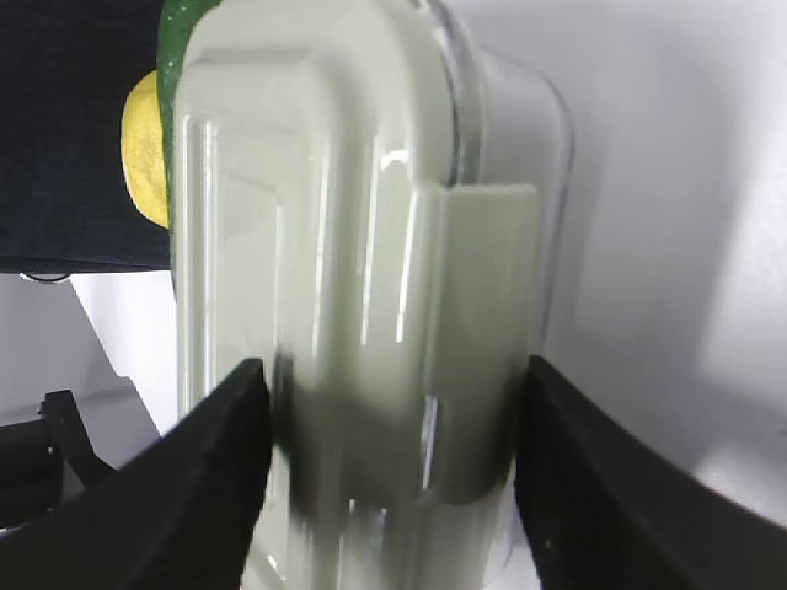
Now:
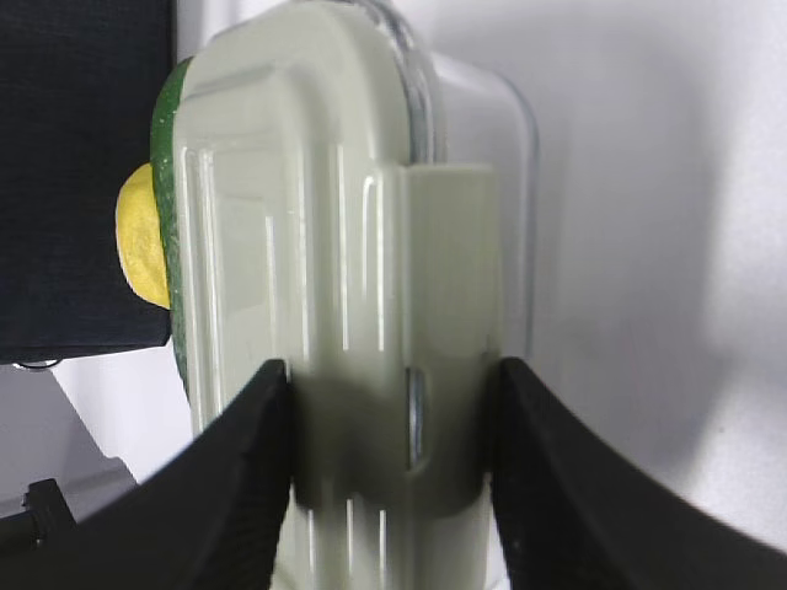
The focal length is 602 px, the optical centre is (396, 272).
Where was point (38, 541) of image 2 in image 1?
[50, 449]
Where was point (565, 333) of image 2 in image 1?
[601, 293]
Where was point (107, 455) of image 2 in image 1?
[118, 374]
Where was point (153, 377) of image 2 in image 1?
[162, 304]
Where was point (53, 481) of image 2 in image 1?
[69, 392]
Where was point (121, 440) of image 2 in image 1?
[130, 362]
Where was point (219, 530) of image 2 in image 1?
on the gripper
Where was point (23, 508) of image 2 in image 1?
[39, 416]
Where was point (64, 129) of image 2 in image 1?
[72, 26]
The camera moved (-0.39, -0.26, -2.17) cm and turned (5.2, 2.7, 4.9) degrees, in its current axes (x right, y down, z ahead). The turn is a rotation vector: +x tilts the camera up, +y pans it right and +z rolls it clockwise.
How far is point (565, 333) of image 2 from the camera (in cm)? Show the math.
Same point in image 1: (601, 293)
Lens distortion: small
Corrected for the turn = (601, 293) rotated by (-5.2, -2.7, -4.9) degrees = (574, 331)
Shift in x = 574 − 565 = 9 px, too small to triangulate
Estimated depth ≈ 15.8 cm
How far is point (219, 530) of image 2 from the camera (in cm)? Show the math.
Same point in image 1: it moves with the camera, so can't triangulate
Estimated depth ≈ 6.5 cm
